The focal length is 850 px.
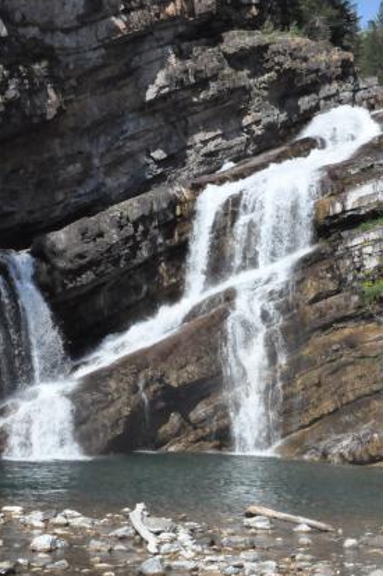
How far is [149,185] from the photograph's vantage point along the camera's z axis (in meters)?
38.7

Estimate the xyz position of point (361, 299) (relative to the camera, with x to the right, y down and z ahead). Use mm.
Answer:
(5694, 401, 28856)

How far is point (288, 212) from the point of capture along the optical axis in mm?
32676

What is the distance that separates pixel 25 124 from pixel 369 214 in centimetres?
1363

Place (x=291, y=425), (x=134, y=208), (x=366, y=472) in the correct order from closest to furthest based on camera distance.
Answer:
(x=366, y=472), (x=291, y=425), (x=134, y=208)

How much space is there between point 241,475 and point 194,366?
6658 mm

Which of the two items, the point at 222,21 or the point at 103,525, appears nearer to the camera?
the point at 103,525

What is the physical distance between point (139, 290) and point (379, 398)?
10773mm

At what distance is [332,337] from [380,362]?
2.17 meters

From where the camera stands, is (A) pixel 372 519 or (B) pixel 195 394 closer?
(A) pixel 372 519

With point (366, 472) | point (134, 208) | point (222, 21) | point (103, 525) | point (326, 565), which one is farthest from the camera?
point (222, 21)

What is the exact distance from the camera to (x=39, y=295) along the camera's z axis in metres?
32.5

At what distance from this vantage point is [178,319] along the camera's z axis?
32.0 meters

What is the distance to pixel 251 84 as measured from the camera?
40923mm

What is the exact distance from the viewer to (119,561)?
43.9ft

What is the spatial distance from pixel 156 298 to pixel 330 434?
9723 mm

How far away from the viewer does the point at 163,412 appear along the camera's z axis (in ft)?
94.9

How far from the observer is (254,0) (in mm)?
45558

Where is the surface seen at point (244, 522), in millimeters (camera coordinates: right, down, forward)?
(1013, 4494, 16309)

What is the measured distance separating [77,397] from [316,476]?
9.35 m

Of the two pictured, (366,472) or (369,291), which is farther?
(369,291)

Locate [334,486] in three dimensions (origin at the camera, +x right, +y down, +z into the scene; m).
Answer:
(3.56, 4.93, 21.25)

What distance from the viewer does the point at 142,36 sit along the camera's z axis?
3757 centimetres
